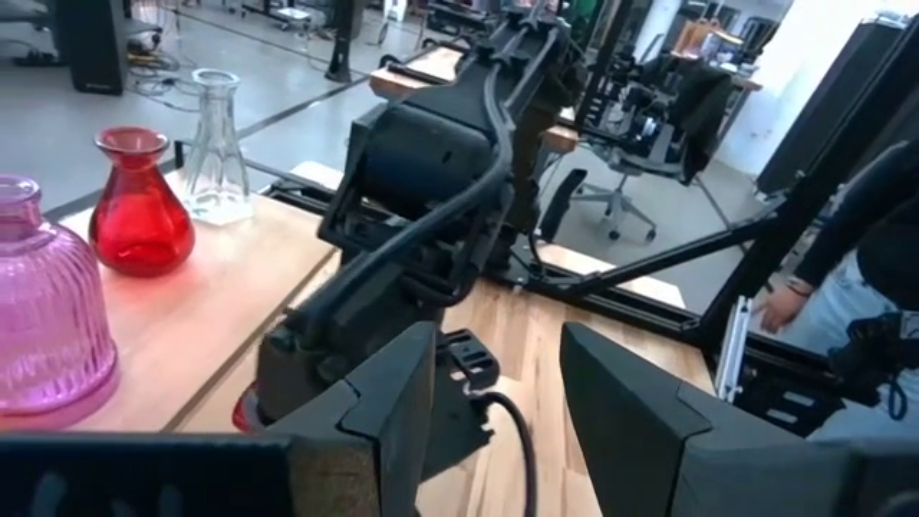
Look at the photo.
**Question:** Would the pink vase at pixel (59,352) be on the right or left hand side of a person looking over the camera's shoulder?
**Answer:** Left.

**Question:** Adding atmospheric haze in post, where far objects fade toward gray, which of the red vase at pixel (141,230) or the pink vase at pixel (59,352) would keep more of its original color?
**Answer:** The pink vase.

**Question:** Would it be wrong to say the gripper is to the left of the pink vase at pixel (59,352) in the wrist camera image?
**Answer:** Yes.

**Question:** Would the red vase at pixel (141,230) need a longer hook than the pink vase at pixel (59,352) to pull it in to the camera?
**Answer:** Yes.

